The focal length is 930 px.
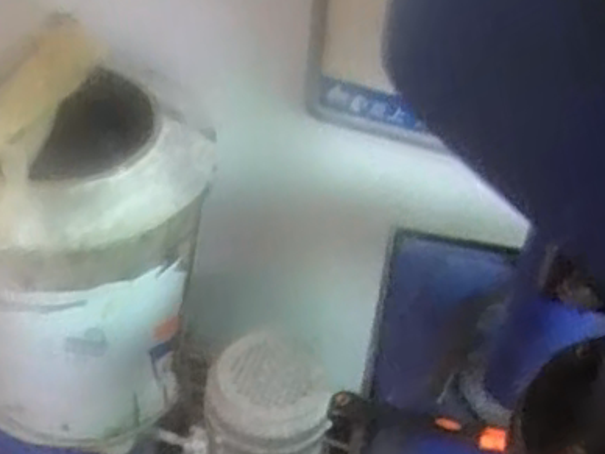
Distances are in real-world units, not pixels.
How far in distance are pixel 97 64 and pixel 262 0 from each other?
0.297 meters

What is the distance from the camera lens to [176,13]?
1.348 metres

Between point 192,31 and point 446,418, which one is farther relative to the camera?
point 192,31

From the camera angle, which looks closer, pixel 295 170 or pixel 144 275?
pixel 144 275

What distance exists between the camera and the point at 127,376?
3.999 feet

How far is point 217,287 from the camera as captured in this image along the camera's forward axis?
1535 millimetres

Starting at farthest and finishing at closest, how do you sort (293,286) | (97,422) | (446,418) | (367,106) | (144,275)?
(293,286), (97,422), (367,106), (144,275), (446,418)

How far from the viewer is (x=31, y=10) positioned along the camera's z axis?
4.750 feet

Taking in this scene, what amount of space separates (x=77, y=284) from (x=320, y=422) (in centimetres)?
42.1

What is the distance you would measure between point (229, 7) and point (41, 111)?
0.355m

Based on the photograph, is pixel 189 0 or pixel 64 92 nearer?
pixel 64 92

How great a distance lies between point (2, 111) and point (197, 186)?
229 millimetres

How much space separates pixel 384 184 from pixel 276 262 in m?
0.227

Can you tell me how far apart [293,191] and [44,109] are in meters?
0.452

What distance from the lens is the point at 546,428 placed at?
16.20 inches

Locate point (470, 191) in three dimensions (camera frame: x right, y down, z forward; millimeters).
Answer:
(254, -54, 1419)

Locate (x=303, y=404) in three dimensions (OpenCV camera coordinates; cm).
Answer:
(0.1, 23.9, 124.3)

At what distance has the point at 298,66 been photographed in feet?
4.396

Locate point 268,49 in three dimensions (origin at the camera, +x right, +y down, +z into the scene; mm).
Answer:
(-47, -250, 1323)

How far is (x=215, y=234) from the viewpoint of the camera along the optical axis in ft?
4.795

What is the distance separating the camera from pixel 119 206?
3.164ft

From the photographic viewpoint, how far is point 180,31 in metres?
1.368

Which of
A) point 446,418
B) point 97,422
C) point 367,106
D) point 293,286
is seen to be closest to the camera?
point 446,418
